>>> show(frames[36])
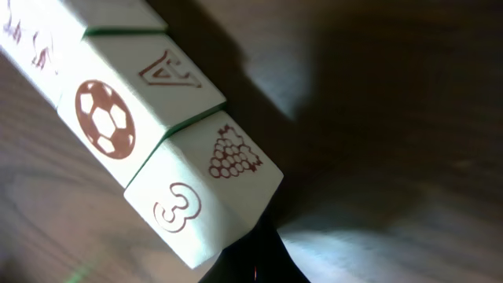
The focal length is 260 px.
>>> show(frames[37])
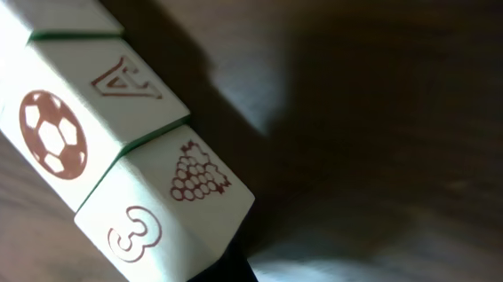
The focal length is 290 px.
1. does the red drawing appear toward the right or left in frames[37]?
left
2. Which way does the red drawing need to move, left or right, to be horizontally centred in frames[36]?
right
